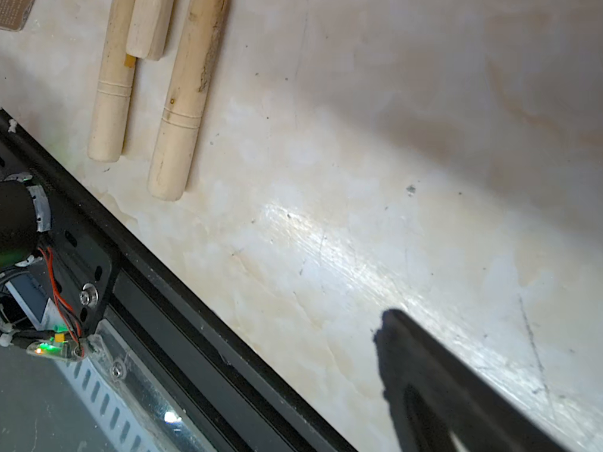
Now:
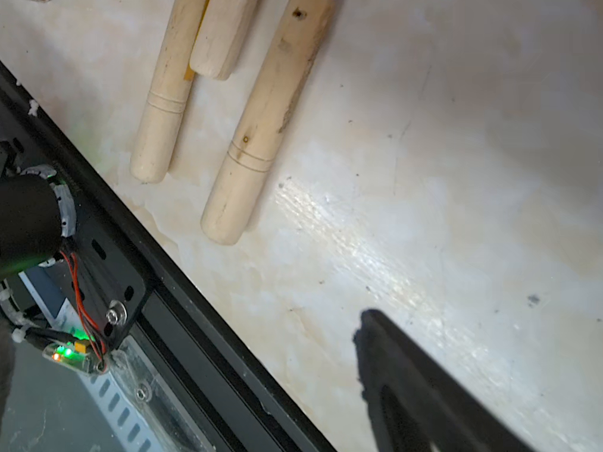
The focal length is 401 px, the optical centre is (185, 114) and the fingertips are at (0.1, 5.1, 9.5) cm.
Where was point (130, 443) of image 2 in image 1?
[112, 430]
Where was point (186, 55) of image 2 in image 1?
[123, 43]
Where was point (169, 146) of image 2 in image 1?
[120, 127]
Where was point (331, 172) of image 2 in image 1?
[248, 121]
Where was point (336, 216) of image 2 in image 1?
[256, 158]
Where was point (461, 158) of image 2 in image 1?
[338, 84]
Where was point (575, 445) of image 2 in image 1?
[465, 312]
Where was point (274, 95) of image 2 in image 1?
[189, 59]
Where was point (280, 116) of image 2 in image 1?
[197, 77]
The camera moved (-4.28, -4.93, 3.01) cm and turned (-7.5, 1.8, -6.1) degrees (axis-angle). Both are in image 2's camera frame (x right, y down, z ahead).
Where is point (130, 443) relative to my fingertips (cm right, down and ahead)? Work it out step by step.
Match in image 1: (112, 430)
Lens distortion: small
With the camera's turn undone = (112, 430) rotated by (7.5, -1.8, 6.1) degrees = (78, 345)
Parallax in y = 345 - 443 = -98 px
Pixels from centre = 345 - 114 = 231 px
Depth = (focal length * move down - pixels from centre * move ahead) / parallax = (401 * (-4.93) - 231 * 3.01) / (-98) = (-1976.93 - 695.31) / (-98) = -2672.24 / (-98) = 27.3 cm
Right of the camera: about -3.8 cm
Down from the camera: about 21.0 cm
From the fingertips = (right, down, depth) - fingertips = (-3.8, 21.0, 27.3) - (0.1, 5.1, 9.5) = (-3.9, 15.9, 17.8) cm
Between the fingers? no
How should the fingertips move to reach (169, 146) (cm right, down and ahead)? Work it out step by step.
Match in image 1: (120, 127)
Lens distortion: small
With the camera's turn undone = (120, 127) rotated by (7.5, -1.8, 6.1) degrees = (108, 67)
Parallax in y = 67 - 146 = -79 px
Pixels from centre = 67 - 114 = -47 px
Depth = (focal length * move down - pixels from centre * move ahead) / parallax = (401 * (-4.93) - (-47) * 3.01) / (-79) = (-1976.93 - (-141.47)) / (-79) = -1835.46 / (-79) = 23.2 cm
Right of the camera = (x - centre x) * depth / focal length = (169 - 185) * 23.2 / 401 = -0.9 cm
Down from the camera = (y - centre y) * depth / focal length = (146 - 114) * 23.2 / 401 = 1.9 cm
From the fingertips = (right, down, depth) - fingertips = (-0.9, 1.9, 23.2) - (0.1, 5.1, 9.5) = (-1.0, -3.2, 13.7) cm
Between the fingers? no
